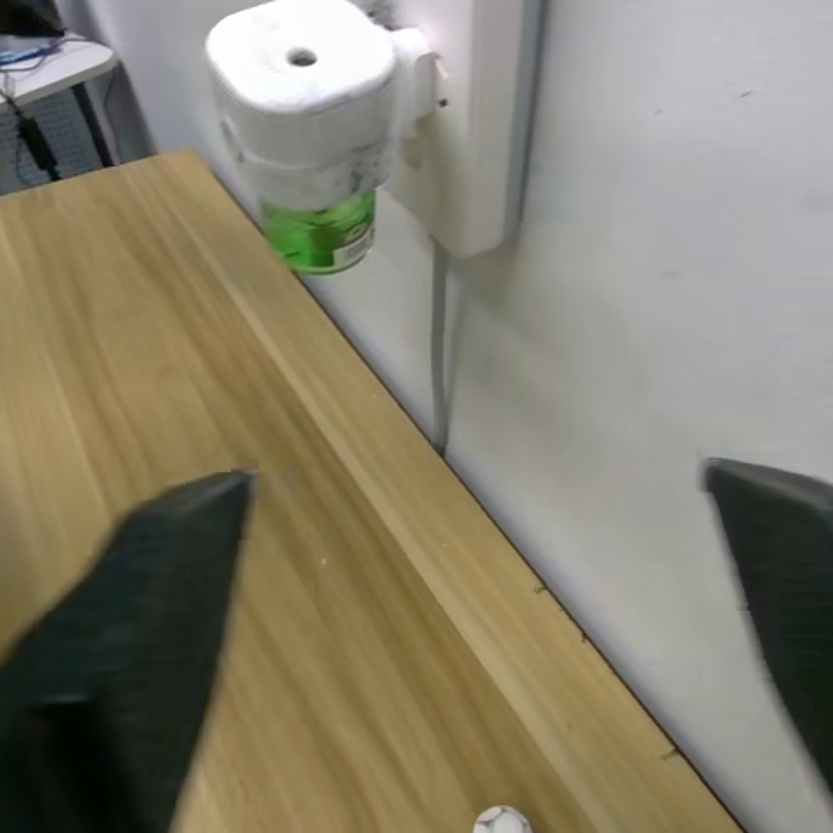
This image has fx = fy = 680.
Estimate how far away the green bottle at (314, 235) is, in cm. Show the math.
True size ≈ 3.7 cm
Edges: (270, 240), (374, 230)
Size in pixels = √((374 - 270)² + (240 - 230)²) = 104 px
Distance = focal length × true size / size in pixels = 680 × 3.7 / 104 = 24.2 cm
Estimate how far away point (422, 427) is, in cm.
45.2
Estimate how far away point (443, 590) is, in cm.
36.3
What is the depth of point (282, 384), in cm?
45.3
